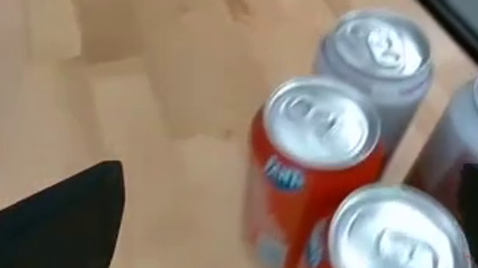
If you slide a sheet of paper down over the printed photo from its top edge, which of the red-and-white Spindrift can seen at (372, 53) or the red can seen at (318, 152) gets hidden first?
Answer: the red-and-white Spindrift can
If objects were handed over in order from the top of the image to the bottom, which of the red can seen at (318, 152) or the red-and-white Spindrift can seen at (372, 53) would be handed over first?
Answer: the red-and-white Spindrift can
